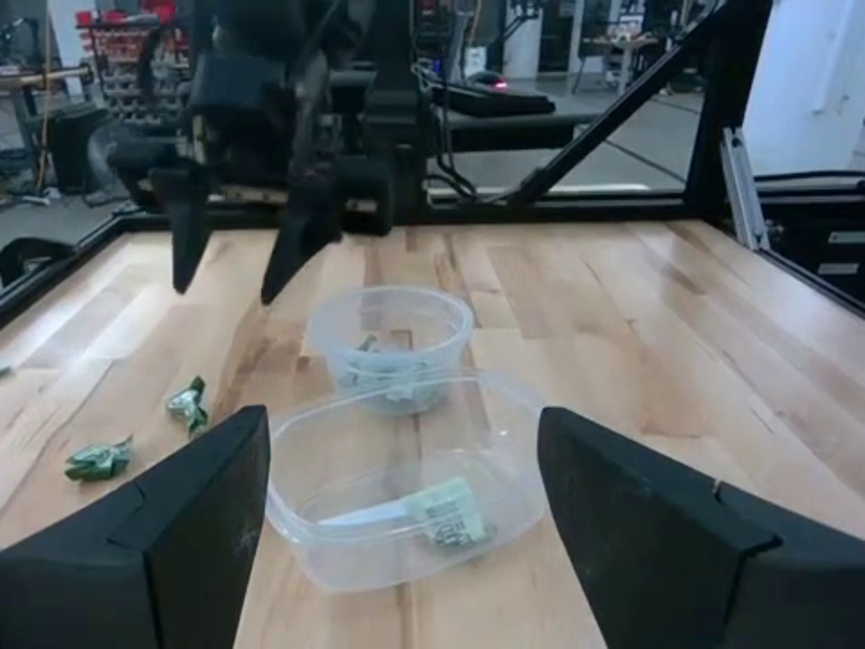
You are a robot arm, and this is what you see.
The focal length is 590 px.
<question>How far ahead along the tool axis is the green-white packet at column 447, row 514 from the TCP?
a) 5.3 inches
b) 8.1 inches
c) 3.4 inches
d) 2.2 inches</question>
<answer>a</answer>
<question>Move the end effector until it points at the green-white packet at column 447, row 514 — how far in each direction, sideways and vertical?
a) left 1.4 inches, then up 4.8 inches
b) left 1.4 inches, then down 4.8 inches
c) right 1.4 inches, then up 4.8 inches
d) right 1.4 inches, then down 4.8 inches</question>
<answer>d</answer>
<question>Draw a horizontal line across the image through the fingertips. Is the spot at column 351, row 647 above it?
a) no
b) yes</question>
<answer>a</answer>
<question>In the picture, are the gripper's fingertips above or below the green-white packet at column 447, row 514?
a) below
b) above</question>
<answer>b</answer>
